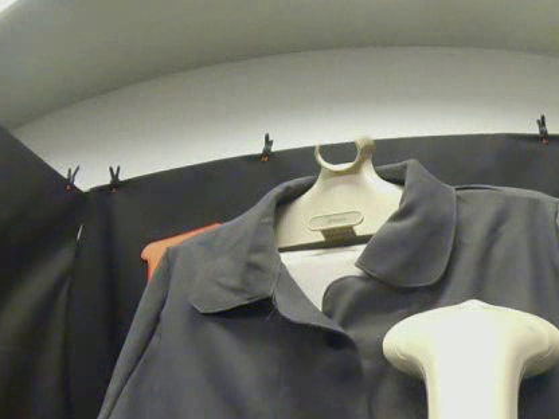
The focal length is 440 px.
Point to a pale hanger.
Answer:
(339, 206)

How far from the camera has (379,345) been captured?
300mm

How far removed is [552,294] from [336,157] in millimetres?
1055

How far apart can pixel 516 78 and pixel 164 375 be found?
7.799 ft

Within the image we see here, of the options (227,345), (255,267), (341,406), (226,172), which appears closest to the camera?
(341,406)

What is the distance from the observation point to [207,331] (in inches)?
14.63

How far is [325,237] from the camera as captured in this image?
1.342ft

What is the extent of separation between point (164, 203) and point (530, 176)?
110.6 centimetres

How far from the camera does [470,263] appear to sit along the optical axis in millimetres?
325

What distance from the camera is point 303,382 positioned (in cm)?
30.6

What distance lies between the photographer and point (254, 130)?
223.5cm

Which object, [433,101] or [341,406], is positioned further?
[433,101]

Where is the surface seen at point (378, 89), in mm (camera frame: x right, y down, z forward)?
(449, -728, 2214)

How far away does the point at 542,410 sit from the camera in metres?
0.224

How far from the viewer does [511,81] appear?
2.070m

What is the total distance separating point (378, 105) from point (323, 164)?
178.4 cm

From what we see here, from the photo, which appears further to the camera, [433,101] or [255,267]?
[433,101]

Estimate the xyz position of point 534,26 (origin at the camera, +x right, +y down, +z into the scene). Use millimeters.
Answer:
(1218, -1284, 2010)
